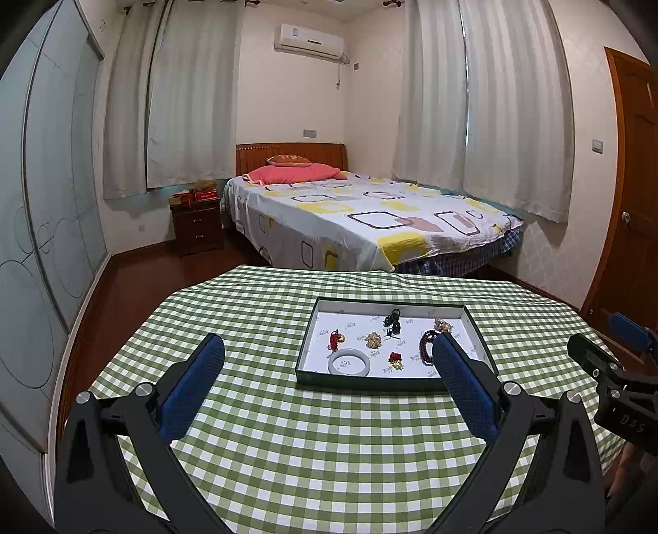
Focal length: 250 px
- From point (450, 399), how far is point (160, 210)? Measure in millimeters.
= 2658
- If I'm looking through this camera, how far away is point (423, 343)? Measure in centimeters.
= 44.4
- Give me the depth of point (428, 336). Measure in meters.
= 0.459
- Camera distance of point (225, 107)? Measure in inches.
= 77.5
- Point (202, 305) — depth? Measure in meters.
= 0.555
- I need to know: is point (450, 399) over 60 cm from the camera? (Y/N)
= N
